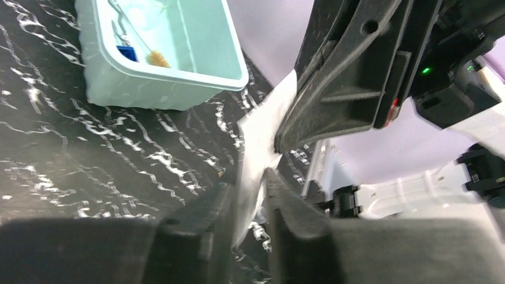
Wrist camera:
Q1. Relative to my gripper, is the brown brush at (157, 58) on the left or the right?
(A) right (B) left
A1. (B)

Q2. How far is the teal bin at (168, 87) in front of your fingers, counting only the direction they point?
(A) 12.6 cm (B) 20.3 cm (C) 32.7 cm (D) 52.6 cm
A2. (B)

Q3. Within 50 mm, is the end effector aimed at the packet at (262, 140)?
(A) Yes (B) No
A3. (A)

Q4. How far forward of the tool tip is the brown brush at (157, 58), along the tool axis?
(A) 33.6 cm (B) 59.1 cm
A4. (A)

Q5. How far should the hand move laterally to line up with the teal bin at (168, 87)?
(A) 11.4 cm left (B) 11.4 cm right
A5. (A)

